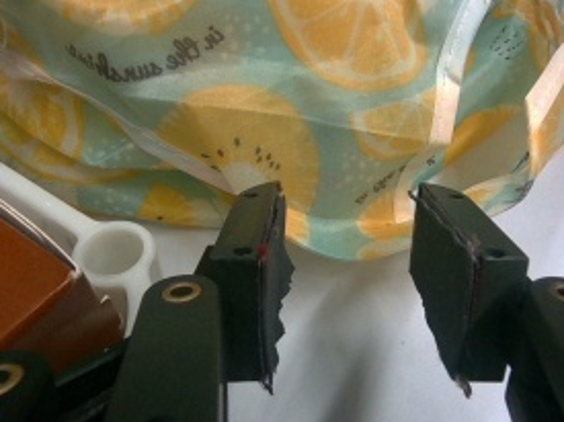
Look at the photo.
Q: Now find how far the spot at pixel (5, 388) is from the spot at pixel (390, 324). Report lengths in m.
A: about 0.099 m
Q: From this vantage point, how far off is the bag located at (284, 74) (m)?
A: about 0.102 m
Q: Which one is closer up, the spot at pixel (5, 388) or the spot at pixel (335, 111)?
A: the spot at pixel (5, 388)
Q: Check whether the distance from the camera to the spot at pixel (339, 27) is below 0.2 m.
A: yes
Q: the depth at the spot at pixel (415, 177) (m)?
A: about 0.107 m
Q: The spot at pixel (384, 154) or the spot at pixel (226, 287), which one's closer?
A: the spot at pixel (226, 287)
